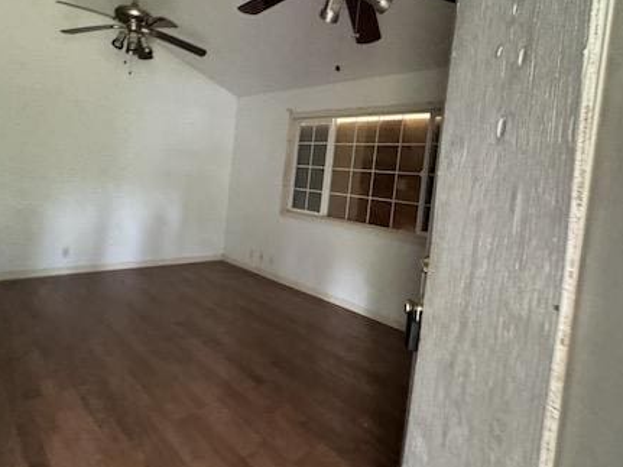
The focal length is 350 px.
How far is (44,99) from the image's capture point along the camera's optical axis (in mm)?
3388

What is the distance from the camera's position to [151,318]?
121 inches

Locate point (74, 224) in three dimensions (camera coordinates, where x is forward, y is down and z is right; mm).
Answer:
(3900, -124, -2645)

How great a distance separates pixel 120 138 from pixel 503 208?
443cm

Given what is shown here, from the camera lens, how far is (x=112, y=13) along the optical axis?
11.3ft

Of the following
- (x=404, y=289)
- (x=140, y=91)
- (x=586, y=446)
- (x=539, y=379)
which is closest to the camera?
(x=586, y=446)

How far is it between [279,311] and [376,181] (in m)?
1.66

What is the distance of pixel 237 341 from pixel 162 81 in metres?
3.27

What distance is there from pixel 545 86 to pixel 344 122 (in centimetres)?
362

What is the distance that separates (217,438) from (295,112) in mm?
3456

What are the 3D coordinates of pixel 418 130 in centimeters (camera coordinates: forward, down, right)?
(328, -100, 103)

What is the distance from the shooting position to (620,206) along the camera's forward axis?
32 cm

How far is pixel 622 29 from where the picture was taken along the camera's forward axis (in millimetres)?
317

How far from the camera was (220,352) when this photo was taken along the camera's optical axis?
8.71 ft

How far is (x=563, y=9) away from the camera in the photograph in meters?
0.39

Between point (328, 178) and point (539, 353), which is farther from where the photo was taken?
point (328, 178)

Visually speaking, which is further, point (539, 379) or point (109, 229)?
point (109, 229)

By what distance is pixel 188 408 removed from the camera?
2001 mm

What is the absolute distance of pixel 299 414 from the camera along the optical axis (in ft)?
6.78

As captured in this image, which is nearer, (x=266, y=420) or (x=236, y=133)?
(x=266, y=420)

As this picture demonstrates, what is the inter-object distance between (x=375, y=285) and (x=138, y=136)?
325 cm

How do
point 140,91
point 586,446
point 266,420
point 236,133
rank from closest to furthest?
point 586,446 < point 266,420 < point 140,91 < point 236,133

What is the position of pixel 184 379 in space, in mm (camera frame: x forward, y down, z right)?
(2259, 880, -785)
